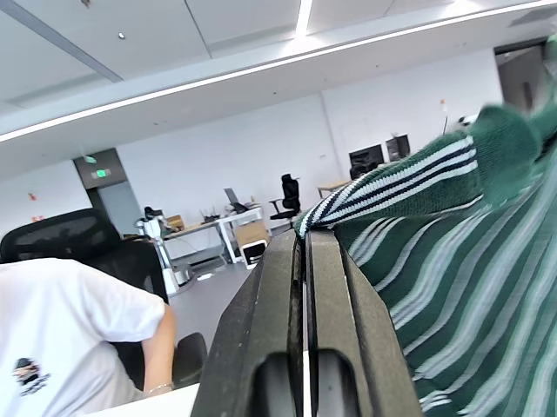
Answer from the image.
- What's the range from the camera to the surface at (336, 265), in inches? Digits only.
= 2.8
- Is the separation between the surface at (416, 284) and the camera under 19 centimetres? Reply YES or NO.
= YES
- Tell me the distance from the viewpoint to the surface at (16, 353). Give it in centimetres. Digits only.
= 49.2
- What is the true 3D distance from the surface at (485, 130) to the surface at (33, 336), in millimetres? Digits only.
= 759
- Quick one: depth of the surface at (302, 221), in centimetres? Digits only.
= 9.1
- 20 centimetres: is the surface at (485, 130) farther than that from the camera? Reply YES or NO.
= NO
